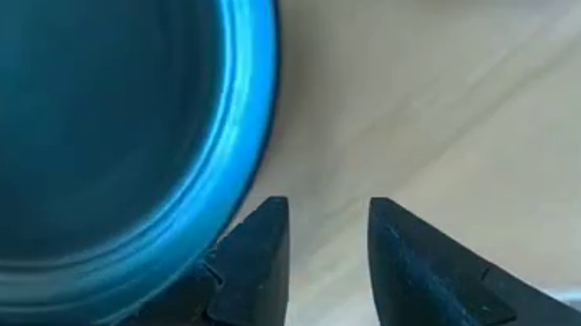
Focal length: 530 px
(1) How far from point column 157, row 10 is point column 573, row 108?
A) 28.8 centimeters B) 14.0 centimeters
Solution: B
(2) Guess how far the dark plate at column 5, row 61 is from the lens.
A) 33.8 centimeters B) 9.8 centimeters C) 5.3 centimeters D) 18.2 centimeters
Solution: D
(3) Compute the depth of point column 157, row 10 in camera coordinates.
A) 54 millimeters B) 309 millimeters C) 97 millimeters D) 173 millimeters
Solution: D
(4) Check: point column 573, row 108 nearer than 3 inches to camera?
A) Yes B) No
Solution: B
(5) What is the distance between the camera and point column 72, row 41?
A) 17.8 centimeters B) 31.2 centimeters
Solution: A
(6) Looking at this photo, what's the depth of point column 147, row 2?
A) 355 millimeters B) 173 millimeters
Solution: B
